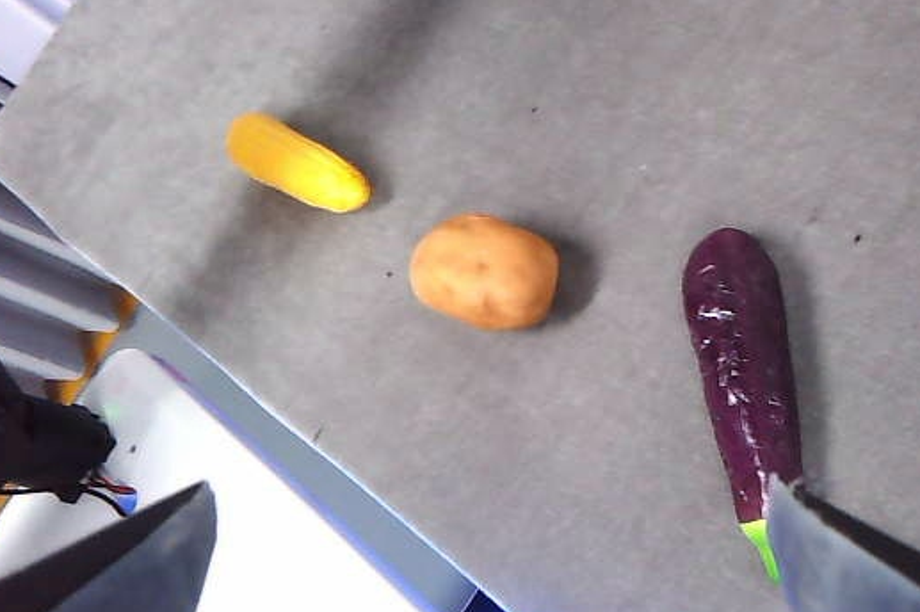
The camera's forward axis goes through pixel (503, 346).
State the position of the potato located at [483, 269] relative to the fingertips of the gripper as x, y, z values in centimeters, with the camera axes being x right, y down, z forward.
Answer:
(-1.1, -6.7, 29.3)
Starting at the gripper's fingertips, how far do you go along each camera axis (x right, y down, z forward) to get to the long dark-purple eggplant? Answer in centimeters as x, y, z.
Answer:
(10.8, -5.2, 24.6)
